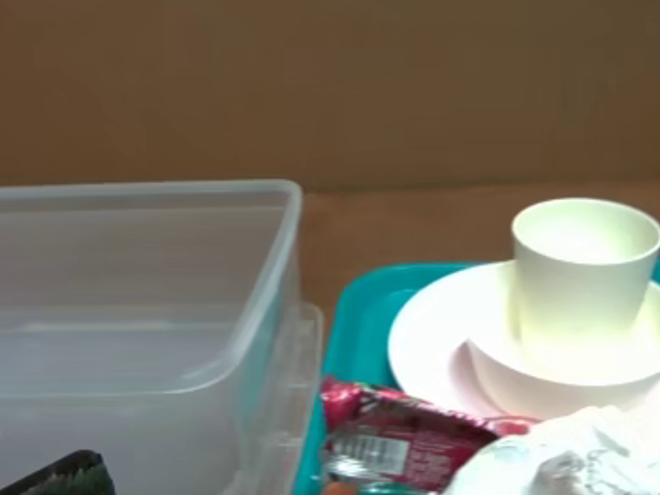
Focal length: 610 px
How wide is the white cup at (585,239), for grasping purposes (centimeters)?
6.8
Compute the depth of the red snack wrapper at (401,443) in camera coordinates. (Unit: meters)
0.258
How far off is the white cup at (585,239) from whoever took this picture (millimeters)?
338
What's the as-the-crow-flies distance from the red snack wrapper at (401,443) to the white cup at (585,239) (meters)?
0.157
